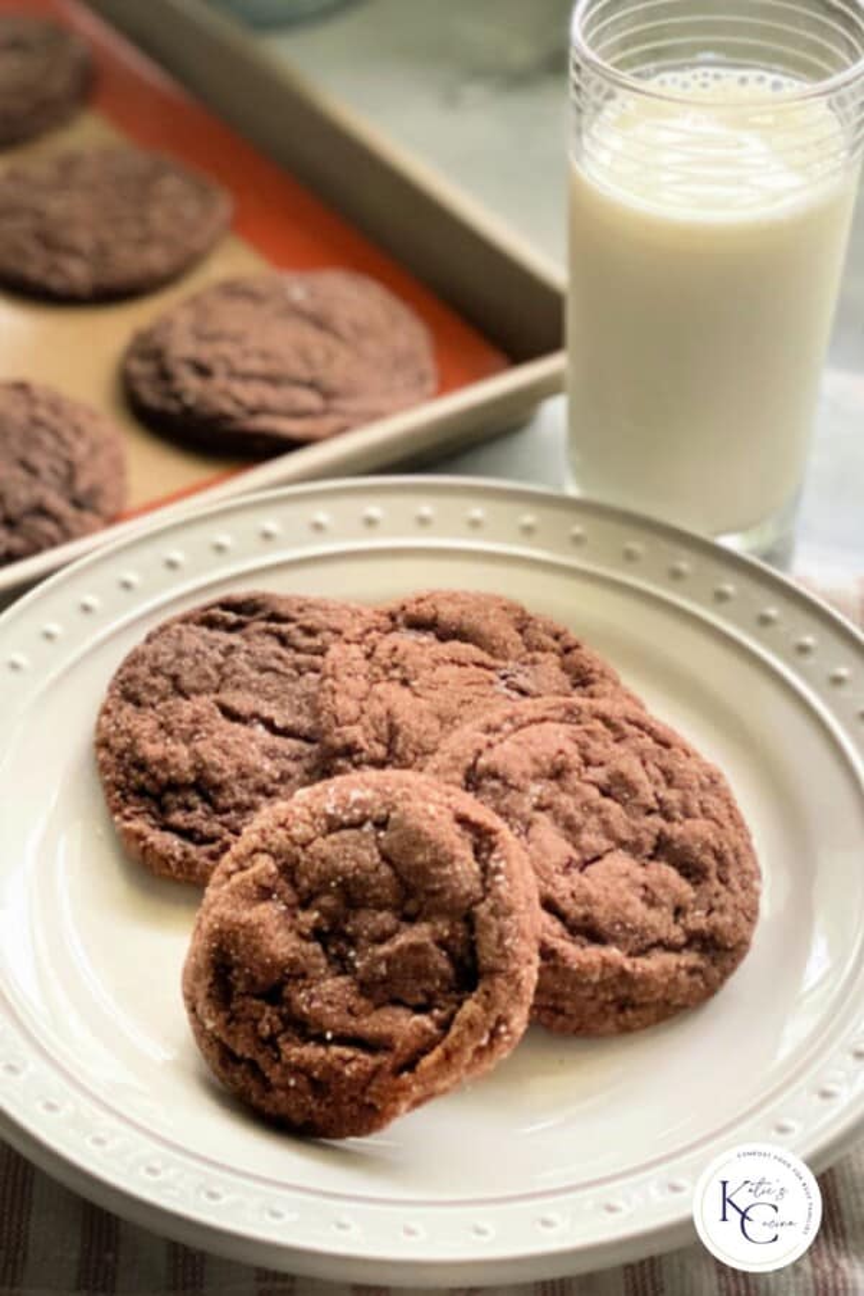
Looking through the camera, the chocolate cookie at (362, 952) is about 51 cm away.
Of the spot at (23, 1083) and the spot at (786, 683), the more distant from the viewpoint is the spot at (786, 683).
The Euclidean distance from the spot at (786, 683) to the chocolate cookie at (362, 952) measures 14 cm.
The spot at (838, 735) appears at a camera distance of 59 cm.
